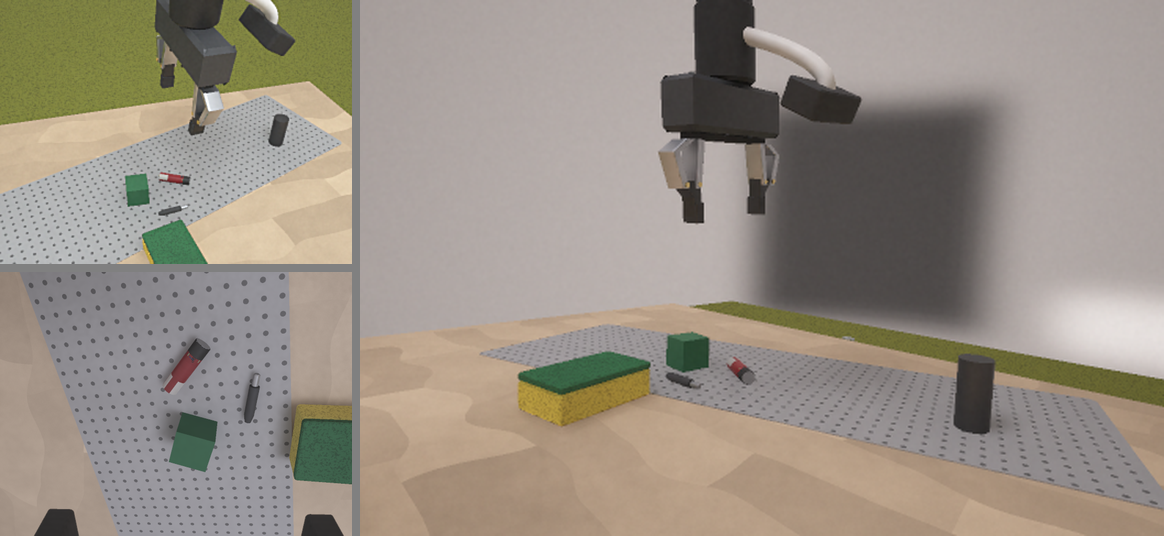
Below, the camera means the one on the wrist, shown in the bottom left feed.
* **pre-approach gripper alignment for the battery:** Left: 0.2 centimeters, up: 1.5 centimeters
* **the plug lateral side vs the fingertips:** Right
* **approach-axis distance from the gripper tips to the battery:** 14.9 centimeters
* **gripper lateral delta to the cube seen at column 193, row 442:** Right: 0.5 centimeters
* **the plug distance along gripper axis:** 14.8 centimeters
